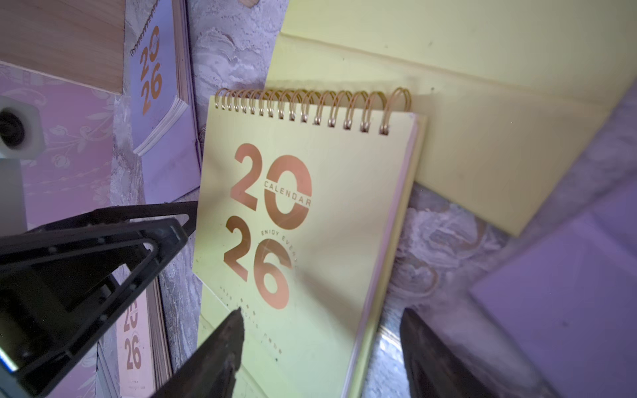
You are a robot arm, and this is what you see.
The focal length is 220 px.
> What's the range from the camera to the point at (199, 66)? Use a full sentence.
The point at (199, 66) has a depth from the camera of 21.6 centimeters.
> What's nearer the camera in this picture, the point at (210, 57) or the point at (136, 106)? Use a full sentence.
When the point at (210, 57) and the point at (136, 106) are compared by distance to the camera, the closer is the point at (210, 57).
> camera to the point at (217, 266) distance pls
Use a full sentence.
The distance from the camera to the point at (217, 266) is 16.4 centimeters.
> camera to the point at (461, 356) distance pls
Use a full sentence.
The distance between the lens and the point at (461, 356) is 8.5 centimeters.
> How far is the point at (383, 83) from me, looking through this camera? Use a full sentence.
Measured from the camera, the point at (383, 83) is 10.0 centimeters away.
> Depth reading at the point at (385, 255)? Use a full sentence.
As far as I can tell, the point at (385, 255) is 8.8 centimeters from the camera.
